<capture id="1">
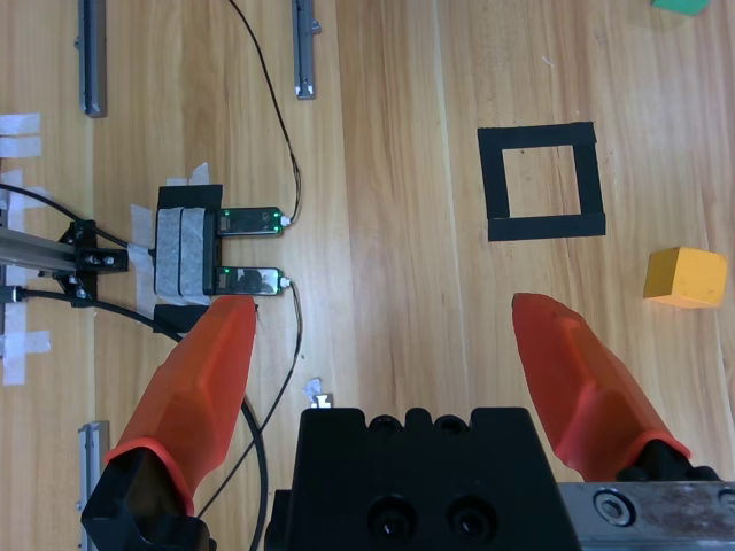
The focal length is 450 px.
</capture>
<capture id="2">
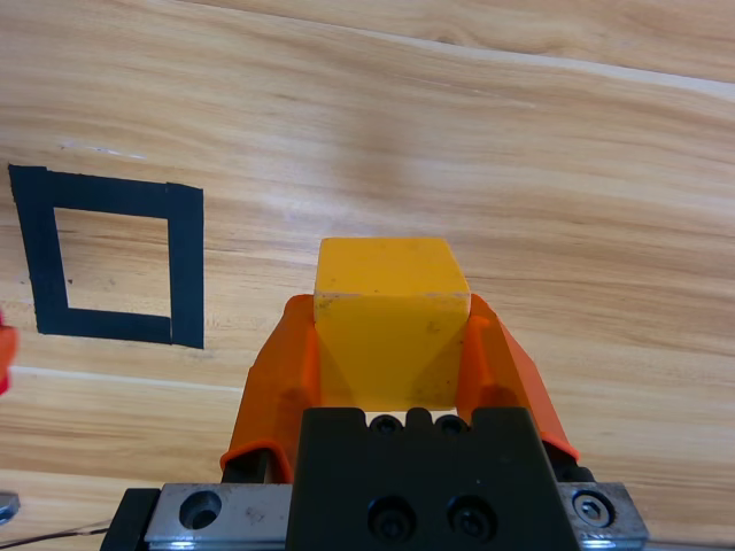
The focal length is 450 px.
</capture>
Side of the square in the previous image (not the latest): right.
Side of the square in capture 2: left.
